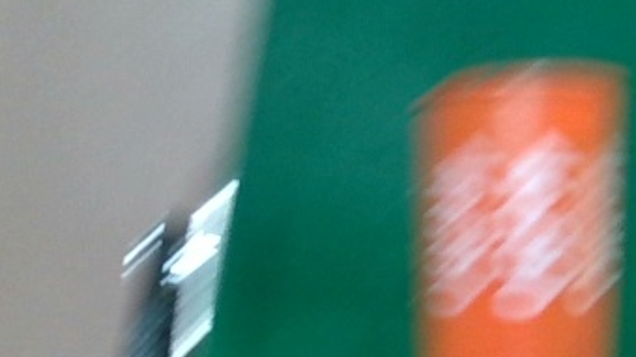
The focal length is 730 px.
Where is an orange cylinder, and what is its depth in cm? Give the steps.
Position in the image: (519, 141)
Endpoints: (418, 252), (620, 252)
Span in the image = 620 − 418 = 202 px
True span ≈ 5.6 cm
Distance from the camera = focal length × true span / span in the image = 730 × 5.6 / 202 = 20.2 cm
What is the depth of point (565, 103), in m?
0.190
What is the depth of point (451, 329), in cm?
20.1
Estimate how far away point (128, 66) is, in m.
0.266
